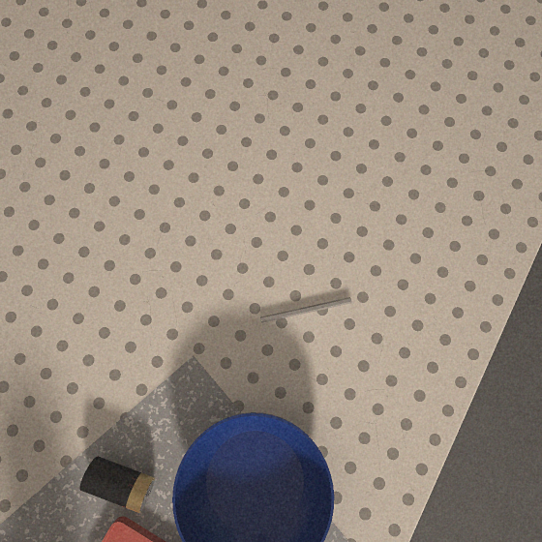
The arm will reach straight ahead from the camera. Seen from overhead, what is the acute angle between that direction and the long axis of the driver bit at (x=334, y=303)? 78 degrees.
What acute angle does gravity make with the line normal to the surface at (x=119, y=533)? 0 degrees.
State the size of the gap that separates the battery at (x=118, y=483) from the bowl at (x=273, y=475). 25 millimetres.
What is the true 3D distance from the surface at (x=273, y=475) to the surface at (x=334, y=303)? 149 millimetres.
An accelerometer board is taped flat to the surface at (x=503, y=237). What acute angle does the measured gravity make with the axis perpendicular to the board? 0 degrees.
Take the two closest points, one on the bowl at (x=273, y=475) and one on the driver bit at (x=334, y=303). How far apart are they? 74 millimetres.
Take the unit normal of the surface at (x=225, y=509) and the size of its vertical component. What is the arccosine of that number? 0 degrees.
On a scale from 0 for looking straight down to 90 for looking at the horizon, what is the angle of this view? 8 degrees.
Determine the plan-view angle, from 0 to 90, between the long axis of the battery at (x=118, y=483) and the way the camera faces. 70 degrees.
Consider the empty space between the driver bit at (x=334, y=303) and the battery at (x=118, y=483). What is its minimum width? 150 millimetres.
